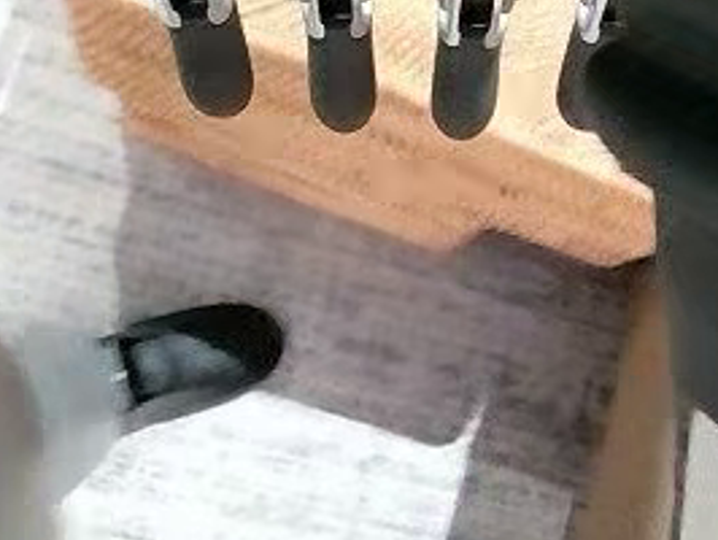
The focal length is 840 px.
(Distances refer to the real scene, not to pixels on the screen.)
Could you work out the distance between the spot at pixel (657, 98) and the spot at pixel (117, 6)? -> 36.8 cm
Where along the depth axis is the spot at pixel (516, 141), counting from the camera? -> 42.6 cm
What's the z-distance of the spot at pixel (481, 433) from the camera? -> 61.9 cm
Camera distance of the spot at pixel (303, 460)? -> 58.6 cm
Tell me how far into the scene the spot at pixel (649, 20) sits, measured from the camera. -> 6.6 cm
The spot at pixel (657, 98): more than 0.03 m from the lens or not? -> Yes
